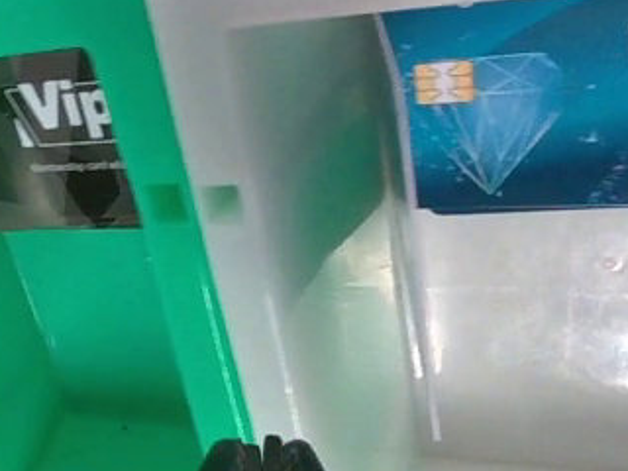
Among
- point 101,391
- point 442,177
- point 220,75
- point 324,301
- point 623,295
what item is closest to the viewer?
point 220,75

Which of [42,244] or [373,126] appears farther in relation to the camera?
[42,244]

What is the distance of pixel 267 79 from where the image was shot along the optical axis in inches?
4.30

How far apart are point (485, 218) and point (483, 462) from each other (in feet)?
0.256

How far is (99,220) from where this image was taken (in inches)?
7.42

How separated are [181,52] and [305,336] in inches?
2.03

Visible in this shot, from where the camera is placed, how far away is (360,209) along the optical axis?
160 mm

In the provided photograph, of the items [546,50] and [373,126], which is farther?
[373,126]

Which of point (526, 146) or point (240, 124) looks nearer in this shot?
point (240, 124)

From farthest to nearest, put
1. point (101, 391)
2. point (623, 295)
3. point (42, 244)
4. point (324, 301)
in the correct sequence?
point (101, 391) → point (42, 244) → point (623, 295) → point (324, 301)

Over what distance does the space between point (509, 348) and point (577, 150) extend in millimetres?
68

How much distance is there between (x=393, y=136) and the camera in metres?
0.166

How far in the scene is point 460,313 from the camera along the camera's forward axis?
0.658 feet

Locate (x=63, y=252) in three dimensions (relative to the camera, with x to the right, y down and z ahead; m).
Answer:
(-0.076, 0.005, 0.227)

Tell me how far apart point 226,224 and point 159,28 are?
3.0 cm

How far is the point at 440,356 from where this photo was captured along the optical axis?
0.686ft

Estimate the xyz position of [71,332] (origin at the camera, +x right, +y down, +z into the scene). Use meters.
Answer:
(-0.078, 0.031, 0.243)

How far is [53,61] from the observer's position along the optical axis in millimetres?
169

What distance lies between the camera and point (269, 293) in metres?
0.116

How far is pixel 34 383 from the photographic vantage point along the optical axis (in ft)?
0.800

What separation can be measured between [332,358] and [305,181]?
1.42 inches

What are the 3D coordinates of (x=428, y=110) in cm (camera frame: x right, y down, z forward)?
(2.3, -2.5, 15.4)

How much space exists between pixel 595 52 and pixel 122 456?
18.5 cm
